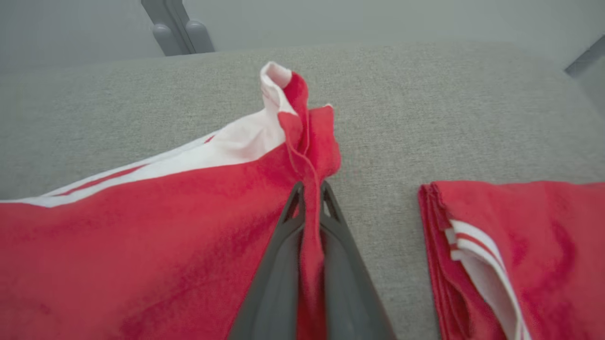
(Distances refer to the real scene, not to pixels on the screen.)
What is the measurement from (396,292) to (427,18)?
0.551 metres

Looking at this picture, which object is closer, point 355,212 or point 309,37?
point 355,212

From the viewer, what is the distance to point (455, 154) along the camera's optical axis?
17.3cm

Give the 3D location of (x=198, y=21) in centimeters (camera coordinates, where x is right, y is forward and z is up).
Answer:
(-20.4, 46.0, 29.7)

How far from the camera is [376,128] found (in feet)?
0.601

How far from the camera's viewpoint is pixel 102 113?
0.629 feet

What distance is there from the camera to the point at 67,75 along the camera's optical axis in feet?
0.730

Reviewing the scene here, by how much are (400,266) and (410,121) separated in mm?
112

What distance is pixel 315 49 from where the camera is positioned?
0.767 feet

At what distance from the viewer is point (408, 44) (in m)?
0.241

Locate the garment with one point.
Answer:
(166, 227)

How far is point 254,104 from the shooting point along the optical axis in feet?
0.633

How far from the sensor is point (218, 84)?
0.207m

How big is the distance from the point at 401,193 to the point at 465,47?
20.0 centimetres

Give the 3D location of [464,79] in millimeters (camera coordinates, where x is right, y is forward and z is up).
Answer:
(154, 216, 85)

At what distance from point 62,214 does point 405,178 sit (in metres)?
0.219

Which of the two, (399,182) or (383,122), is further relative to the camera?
(383,122)

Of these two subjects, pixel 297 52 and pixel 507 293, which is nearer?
pixel 507 293
